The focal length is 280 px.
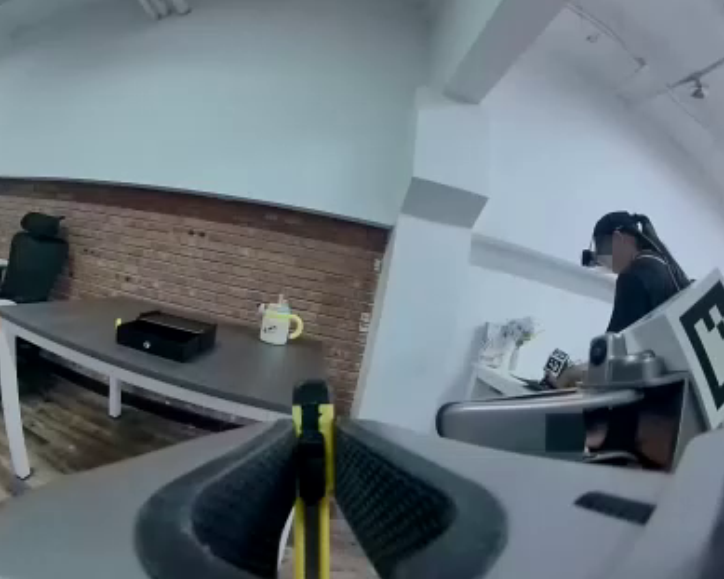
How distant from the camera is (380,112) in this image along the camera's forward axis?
1441 mm

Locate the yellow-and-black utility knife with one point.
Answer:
(309,529)

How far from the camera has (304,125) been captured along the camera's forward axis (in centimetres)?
137.4

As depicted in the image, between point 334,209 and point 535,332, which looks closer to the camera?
point 334,209

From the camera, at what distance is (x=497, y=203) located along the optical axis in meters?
1.547

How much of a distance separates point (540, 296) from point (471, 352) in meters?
0.616

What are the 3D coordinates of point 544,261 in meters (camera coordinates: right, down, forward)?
(1.176, -0.172, 1.703)

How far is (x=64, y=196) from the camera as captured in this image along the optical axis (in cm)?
122.5

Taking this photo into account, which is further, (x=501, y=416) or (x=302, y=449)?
(x=501, y=416)

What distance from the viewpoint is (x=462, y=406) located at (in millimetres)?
153

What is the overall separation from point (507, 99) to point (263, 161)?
5.219ft

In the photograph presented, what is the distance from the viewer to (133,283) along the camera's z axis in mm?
1350

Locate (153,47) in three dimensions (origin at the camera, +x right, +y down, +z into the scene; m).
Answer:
(-1.297, -1.636, 1.171)

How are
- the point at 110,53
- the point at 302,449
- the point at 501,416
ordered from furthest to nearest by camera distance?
the point at 110,53
the point at 501,416
the point at 302,449

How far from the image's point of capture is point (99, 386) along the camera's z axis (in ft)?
4.258

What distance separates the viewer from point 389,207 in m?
1.463

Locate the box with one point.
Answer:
(166, 337)

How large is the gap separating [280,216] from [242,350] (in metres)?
0.846

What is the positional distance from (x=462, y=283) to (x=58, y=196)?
2697mm
